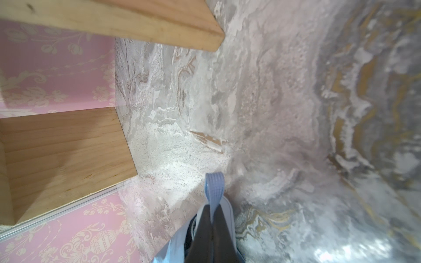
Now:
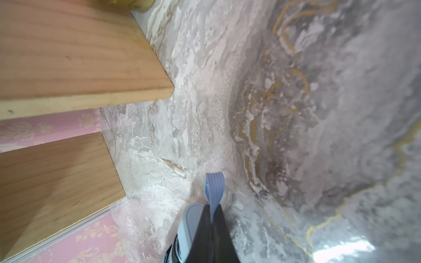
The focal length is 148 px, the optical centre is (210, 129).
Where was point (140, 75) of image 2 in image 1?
[189, 10]
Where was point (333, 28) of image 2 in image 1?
out of view
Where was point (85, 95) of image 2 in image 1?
[130, 9]
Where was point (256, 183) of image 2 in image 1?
[349, 157]
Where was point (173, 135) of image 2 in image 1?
[213, 101]
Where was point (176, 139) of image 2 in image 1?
[216, 105]
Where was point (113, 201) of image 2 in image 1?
[124, 178]
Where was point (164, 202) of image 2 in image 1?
[186, 182]
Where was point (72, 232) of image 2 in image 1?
[80, 206]
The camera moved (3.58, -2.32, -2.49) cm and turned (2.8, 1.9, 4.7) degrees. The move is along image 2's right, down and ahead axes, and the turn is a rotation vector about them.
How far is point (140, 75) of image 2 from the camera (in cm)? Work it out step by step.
In image 1: (189, 10)
Lens distortion: small, but non-square pixels can throw off triangulation
Estimated depth ≈ 12.1 cm
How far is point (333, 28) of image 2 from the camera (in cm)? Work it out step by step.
In image 1: out of view, so can't triangulate
Estimated depth ≈ 5.7 cm
